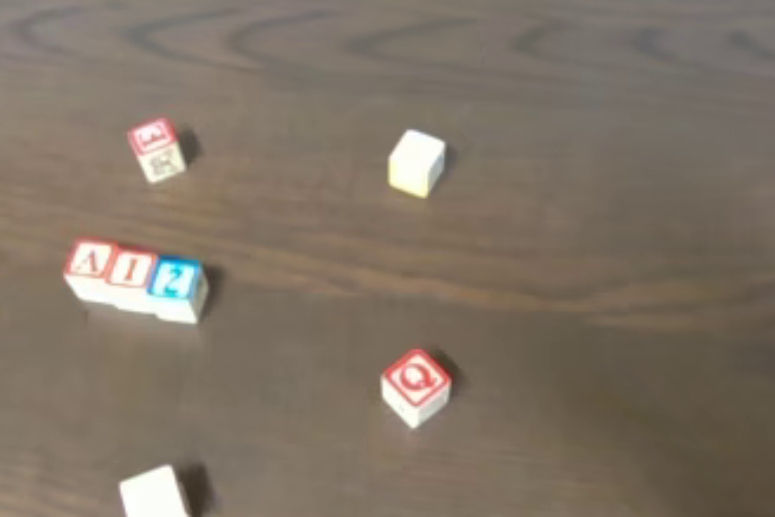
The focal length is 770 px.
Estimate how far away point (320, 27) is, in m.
0.655
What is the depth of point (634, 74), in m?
0.598
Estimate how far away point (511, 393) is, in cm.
47.7
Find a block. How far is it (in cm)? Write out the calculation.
Location: (417, 383)
Edge pixels: (393, 364), (438, 409)
Span in the image = √((438 - 393)² + (409 - 364)²) = 64 px
Actual span ≈ 3.8 cm
Distance from the camera = focal length · actual span / span in the image = 770 · 3.8 / 64 = 45.7 cm
